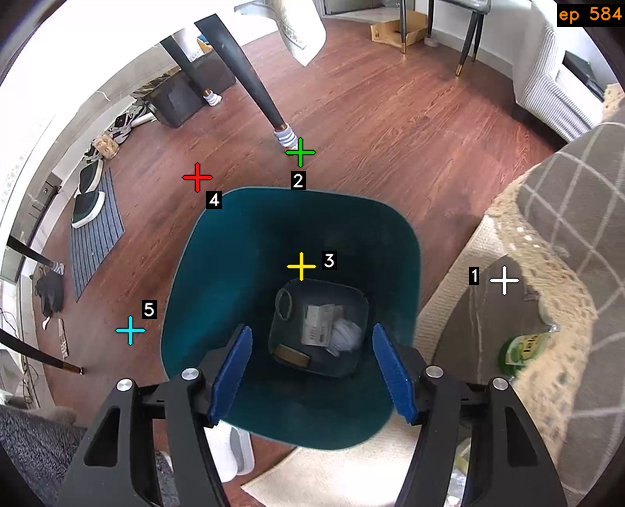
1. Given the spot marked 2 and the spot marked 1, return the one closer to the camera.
the spot marked 1
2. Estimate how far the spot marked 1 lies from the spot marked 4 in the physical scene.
80.2 centimeters
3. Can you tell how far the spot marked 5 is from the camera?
51.8 centimeters
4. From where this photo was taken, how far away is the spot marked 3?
43.7 centimeters
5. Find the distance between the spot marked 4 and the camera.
64.1 centimeters
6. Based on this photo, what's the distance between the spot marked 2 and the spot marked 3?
35.2 centimeters
